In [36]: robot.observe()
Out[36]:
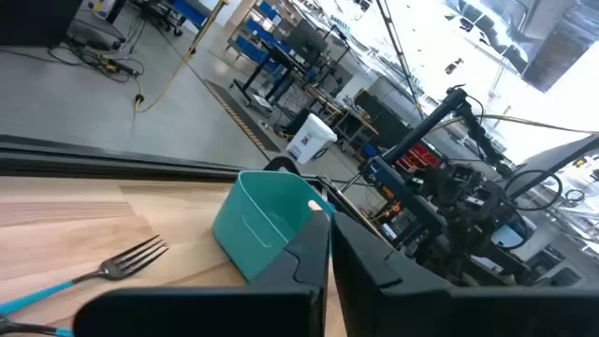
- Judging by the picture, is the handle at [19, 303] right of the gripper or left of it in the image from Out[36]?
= left
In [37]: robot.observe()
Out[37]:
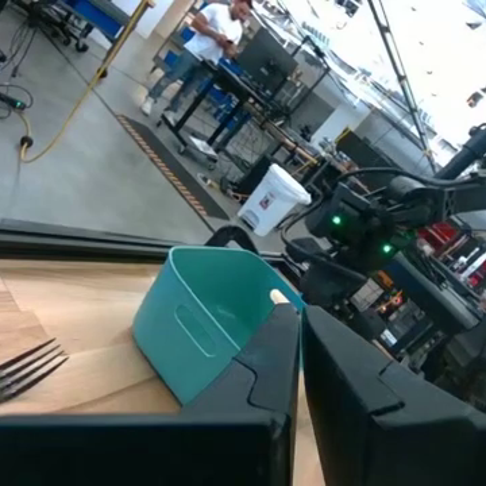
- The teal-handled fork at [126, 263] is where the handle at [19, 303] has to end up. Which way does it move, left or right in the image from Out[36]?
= right
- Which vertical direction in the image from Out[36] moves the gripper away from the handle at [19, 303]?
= up
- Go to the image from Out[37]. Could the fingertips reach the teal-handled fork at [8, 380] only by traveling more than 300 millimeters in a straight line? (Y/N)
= N.
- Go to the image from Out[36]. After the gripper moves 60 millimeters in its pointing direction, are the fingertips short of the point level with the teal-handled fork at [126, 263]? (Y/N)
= Y.
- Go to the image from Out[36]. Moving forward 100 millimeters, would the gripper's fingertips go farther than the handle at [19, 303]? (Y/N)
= Y.
